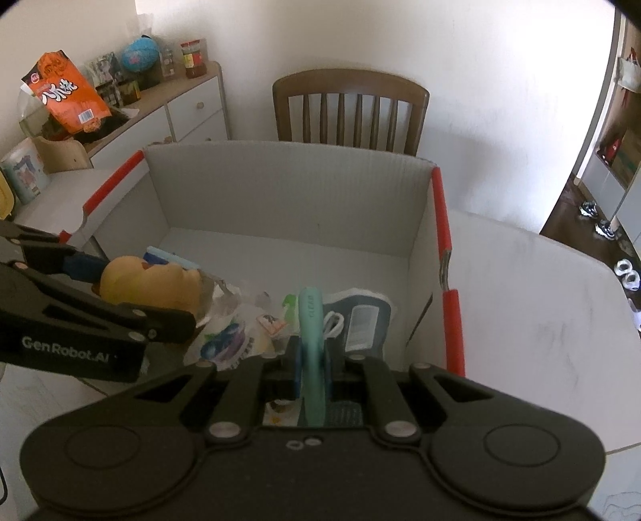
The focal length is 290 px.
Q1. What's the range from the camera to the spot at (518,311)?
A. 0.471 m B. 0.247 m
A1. B

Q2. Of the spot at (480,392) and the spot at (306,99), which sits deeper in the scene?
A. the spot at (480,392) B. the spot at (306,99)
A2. B

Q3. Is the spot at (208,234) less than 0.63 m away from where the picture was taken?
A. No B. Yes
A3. B

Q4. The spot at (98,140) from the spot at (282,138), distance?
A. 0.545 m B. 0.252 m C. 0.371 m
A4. A

